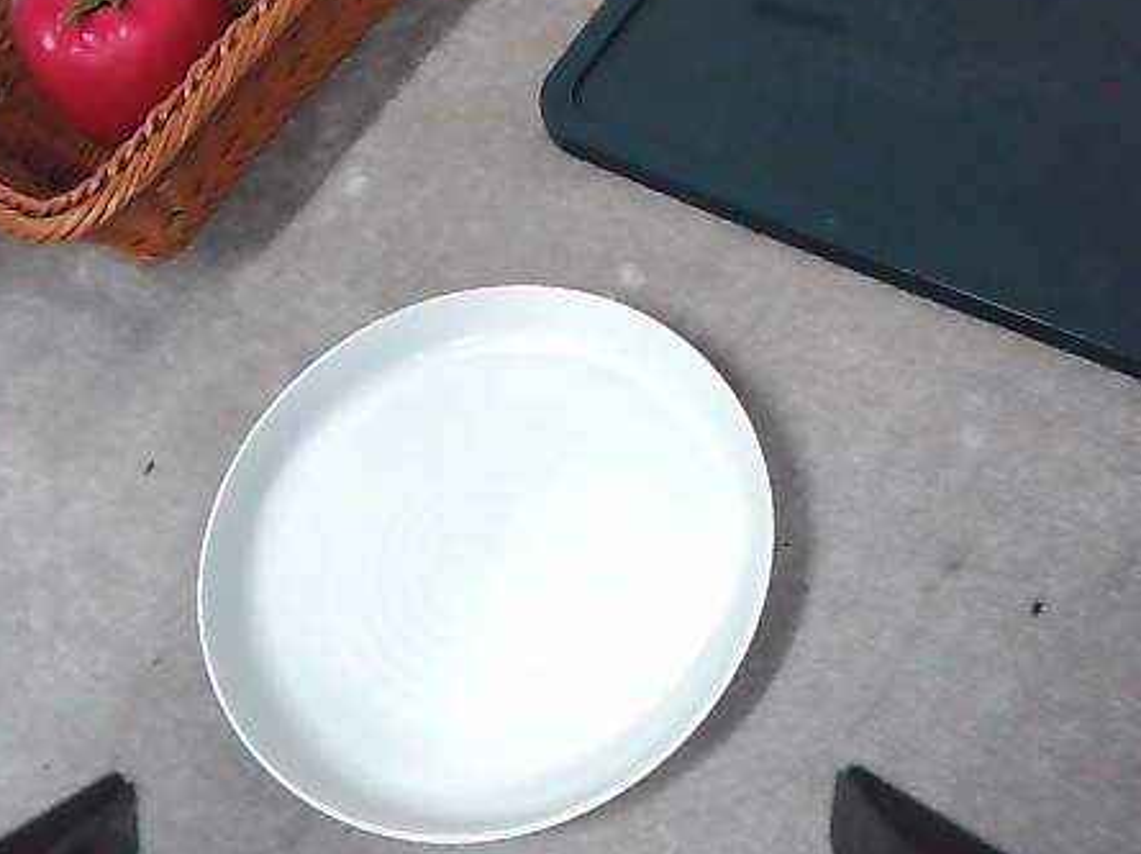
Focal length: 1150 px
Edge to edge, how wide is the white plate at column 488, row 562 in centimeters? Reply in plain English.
The real-world width of the white plate at column 488, row 562 is close to 18.5 centimeters.
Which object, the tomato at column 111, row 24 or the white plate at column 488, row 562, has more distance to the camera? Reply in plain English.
Of the tomato at column 111, row 24 and the white plate at column 488, row 562, the one with the larger depth is the tomato.
